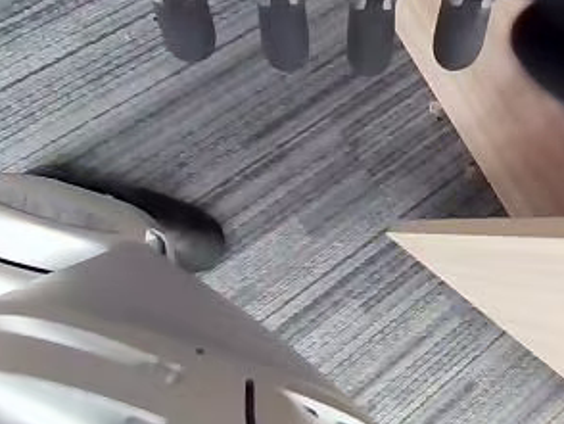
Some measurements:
the surface at x=119, y=401 observed depth ... 9.5 cm
the surface at x=317, y=162 observed depth ... 62.0 cm
the surface at x=365, y=236 observed depth ... 62.8 cm
